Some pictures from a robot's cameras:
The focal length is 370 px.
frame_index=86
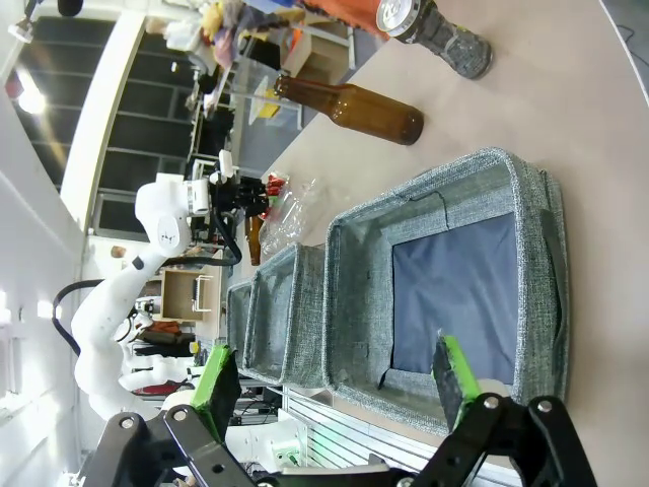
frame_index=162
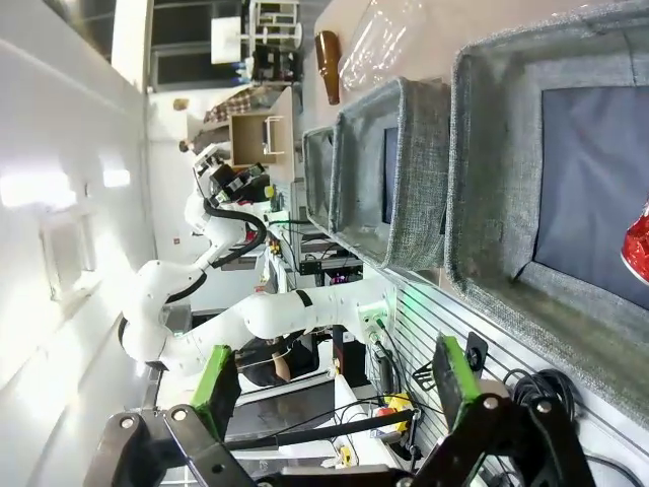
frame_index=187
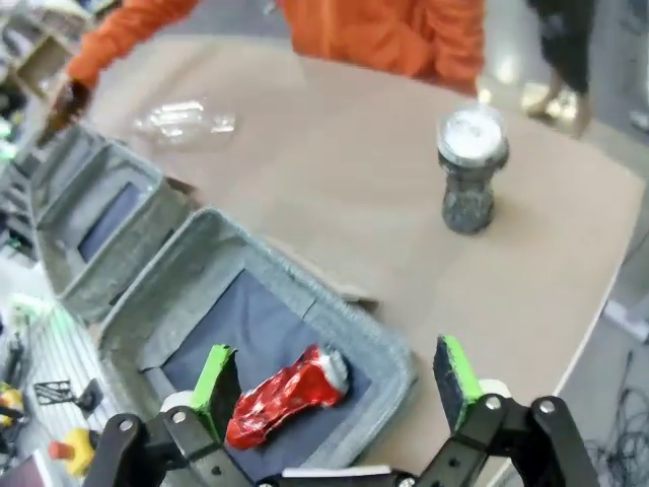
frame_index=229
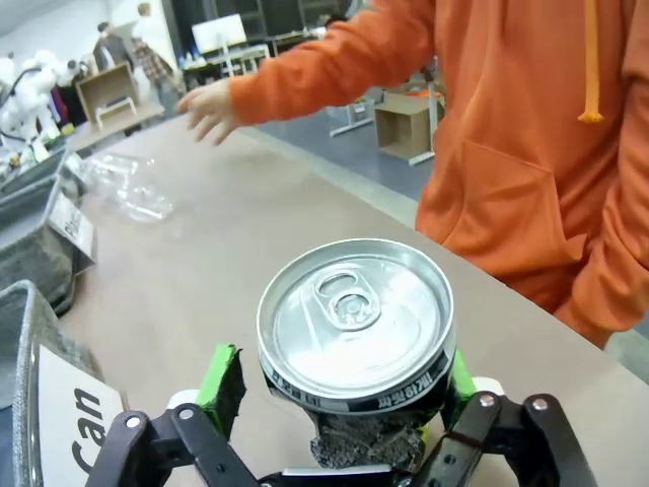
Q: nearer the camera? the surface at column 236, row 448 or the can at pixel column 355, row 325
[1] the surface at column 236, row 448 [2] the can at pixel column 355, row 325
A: 2
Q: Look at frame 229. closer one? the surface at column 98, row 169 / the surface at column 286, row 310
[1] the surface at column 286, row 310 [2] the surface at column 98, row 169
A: 1
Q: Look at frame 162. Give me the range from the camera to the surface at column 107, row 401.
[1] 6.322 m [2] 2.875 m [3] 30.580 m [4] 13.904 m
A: 2
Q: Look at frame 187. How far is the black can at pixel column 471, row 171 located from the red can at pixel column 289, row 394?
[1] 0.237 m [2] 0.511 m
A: 1
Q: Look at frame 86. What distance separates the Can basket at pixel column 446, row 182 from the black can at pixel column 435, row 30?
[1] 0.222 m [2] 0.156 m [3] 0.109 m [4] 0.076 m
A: 2
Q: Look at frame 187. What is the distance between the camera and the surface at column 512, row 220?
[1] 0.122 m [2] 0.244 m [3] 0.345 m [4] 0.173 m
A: 3
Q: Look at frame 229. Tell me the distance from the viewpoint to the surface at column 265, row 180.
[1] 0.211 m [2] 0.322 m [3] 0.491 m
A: 3
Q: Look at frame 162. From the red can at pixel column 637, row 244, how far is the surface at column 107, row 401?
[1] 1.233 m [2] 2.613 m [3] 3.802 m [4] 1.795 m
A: 3
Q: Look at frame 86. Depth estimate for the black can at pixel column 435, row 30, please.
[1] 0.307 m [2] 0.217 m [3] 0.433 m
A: 1
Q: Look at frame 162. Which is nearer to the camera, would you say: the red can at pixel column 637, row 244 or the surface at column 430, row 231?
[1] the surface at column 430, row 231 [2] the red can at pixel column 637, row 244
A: 2
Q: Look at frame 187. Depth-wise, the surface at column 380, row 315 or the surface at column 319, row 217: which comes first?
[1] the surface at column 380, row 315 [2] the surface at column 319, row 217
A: 1
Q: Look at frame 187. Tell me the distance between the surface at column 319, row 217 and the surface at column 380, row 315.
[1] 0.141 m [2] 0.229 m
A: 1
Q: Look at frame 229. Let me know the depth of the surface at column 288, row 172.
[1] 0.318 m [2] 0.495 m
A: 2
